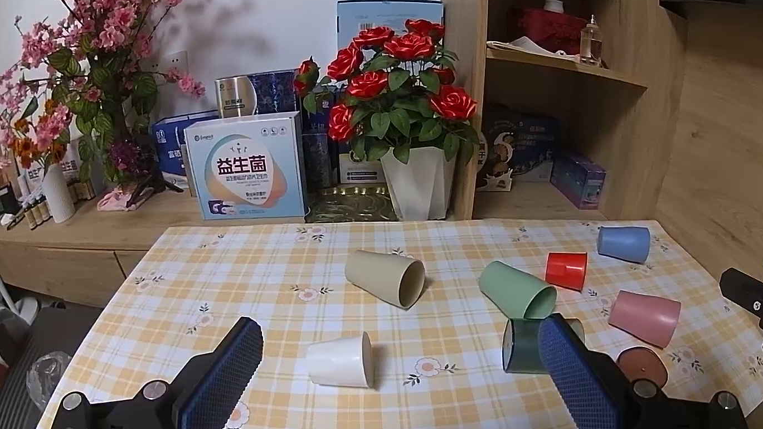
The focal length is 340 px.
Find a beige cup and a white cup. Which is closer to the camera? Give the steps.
Beige cup: at (393, 277), depth ≈ 45.4 cm
White cup: at (337, 363), depth ≈ 33.6 cm
Compare the depths: 33.6 < 45.4
Closer to the camera: white cup
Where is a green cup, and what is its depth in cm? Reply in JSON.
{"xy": [519, 295], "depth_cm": 42.6}
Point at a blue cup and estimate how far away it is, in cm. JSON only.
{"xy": [622, 242], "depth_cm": 56.6}
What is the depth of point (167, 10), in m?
0.70
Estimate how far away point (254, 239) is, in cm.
64.1
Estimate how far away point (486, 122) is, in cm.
82.4
